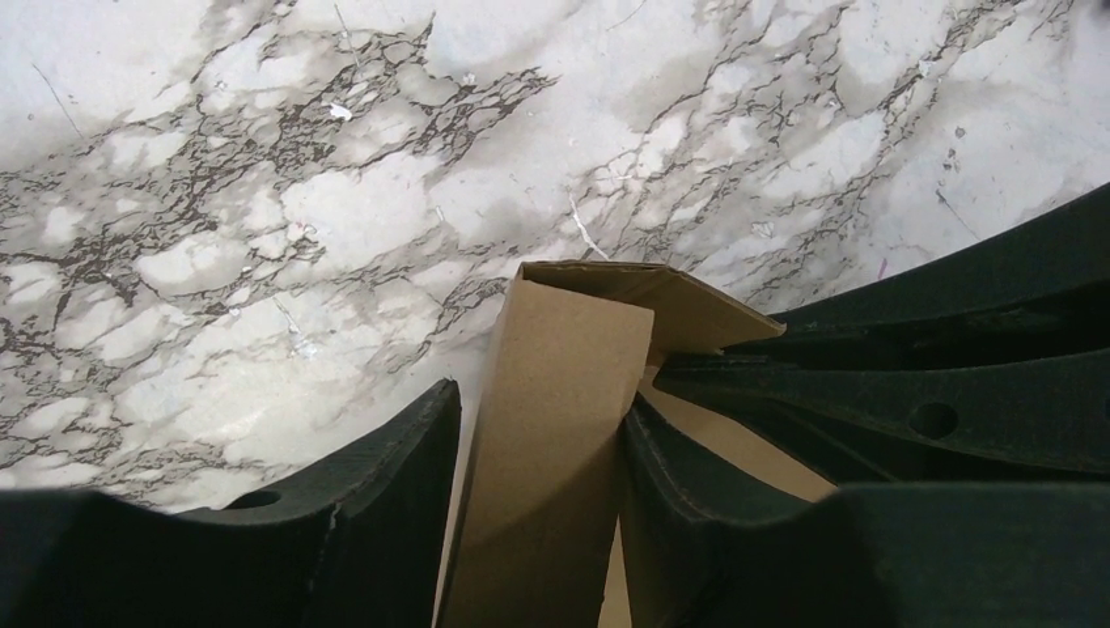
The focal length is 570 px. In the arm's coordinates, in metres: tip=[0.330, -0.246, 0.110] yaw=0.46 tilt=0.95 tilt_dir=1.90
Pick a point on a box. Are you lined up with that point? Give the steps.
Box: at (594, 319)
Where the gripper would land, going straight down: (532, 392)
Offset right in the picture ≈ 0.008 m
Offset up in the picture ≈ 0.017 m
Picture right, in the arm's axes = (cos(yaw), sin(yaw)) = (cos(0.46), sin(0.46)) = (0.896, 0.444)
Picture up, in the arm's axes = (-sin(yaw), cos(yaw)) = (-0.444, 0.896)
Move = offset right * picture right + offset up * picture up = 0.008 * (0.896, 0.444) + 0.017 * (-0.444, 0.896) = (0.000, 0.019) m
New position = tip + move = (0.330, -0.246) + (0.000, 0.019) = (0.330, -0.227) m
Length of the move = sqrt(0.000^2 + 0.019^2) = 0.019 m
Lined up (within 0.02 m)? 0.019 < 0.02, so yes
